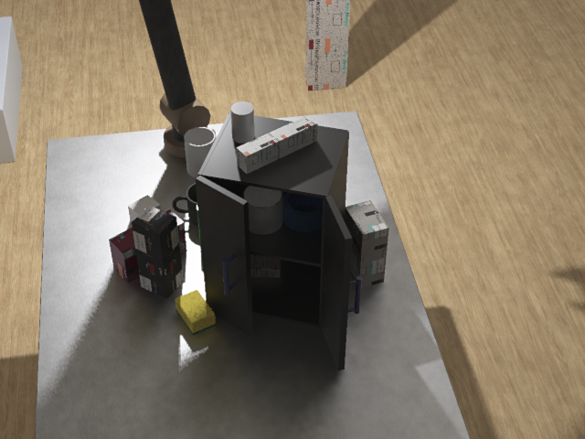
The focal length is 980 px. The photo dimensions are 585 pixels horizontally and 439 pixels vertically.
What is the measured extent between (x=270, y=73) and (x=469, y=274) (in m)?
1.297

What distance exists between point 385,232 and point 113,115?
6.096 feet

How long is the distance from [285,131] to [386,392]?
0.577 m

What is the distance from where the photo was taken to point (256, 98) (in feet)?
12.468

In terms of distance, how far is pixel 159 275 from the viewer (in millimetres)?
2168

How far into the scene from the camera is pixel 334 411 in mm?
1984

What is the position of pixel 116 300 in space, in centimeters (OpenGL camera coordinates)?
(-39.8, -18.3, -220.5)

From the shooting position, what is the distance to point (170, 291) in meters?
2.208

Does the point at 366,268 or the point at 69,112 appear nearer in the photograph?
the point at 366,268

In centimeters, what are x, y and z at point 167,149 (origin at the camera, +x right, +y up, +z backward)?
(-33.1, 18.5, -258.5)

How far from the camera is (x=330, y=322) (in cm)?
204.2

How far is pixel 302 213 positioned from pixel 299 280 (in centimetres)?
24.0

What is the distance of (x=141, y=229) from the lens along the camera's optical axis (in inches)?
82.47

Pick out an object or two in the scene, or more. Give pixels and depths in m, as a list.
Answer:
- box [276,144]: 1.937 m

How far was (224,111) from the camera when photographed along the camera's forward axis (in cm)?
373.8

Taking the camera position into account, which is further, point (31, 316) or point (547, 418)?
point (31, 316)

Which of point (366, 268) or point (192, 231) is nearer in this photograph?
point (366, 268)

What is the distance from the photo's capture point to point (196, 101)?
251.4 cm
